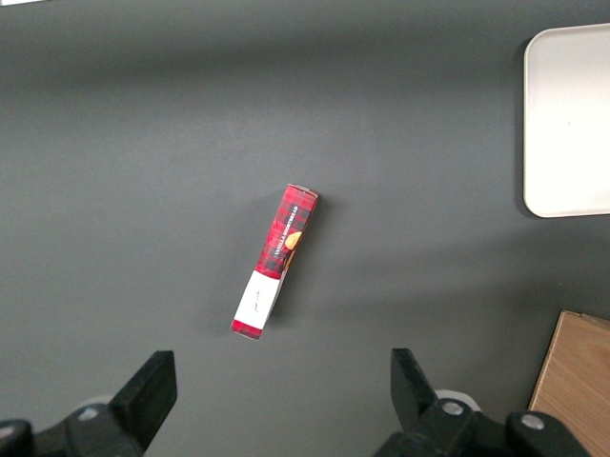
Input: How far does the spot at [439, 114] lie from the point of view of this shot?
Output: 0.537 metres.
Input: How far does the spot at [336, 366] lie from the point of view of this shot?
Output: 0.591 metres.
Input: How far does the spot at [331, 427] lie from the point of view of this shot?
Output: 0.606 metres.
